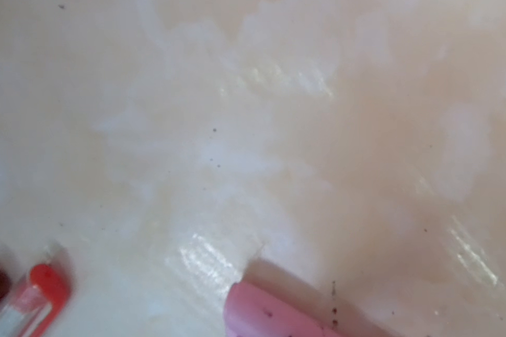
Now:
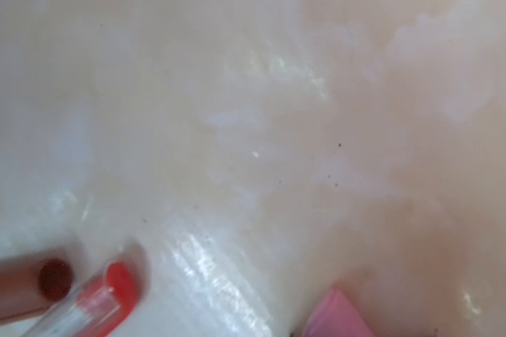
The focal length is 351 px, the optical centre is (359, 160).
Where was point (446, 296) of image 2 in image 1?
[337, 250]
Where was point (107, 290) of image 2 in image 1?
[35, 290]
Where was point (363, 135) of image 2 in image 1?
[233, 117]
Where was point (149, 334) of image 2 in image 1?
[85, 323]
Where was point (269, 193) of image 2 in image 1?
[162, 182]
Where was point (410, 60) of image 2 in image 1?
[261, 44]
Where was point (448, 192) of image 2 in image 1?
[319, 156]
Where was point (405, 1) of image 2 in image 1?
out of view
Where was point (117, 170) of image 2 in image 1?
[28, 183]
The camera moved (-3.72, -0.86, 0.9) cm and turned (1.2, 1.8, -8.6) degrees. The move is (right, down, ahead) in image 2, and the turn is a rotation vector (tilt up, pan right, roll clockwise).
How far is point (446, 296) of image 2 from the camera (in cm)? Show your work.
In image 1: (337, 250)
Lens distortion: small, but non-square pixels can throw off triangulation
Estimated depth ≈ 9.5 cm
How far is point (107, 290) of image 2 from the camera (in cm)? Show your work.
In image 1: (35, 290)
Lens distortion: small, but non-square pixels can throw off triangulation
Estimated depth ≈ 8.8 cm
